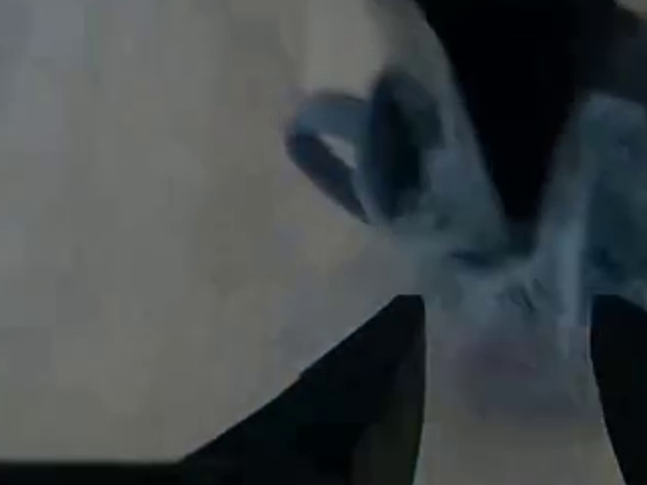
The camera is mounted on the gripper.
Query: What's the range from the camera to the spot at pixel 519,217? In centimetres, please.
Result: 14.6 centimetres
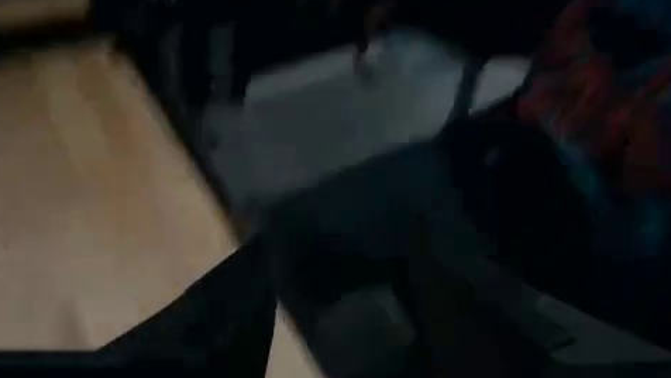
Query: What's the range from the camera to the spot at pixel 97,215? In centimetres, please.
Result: 45.4 centimetres
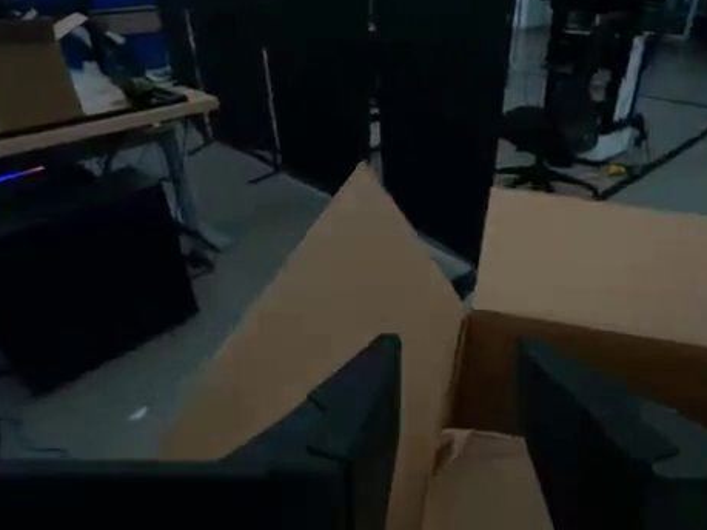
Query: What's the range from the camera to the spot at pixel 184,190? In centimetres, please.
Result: 262.4 centimetres
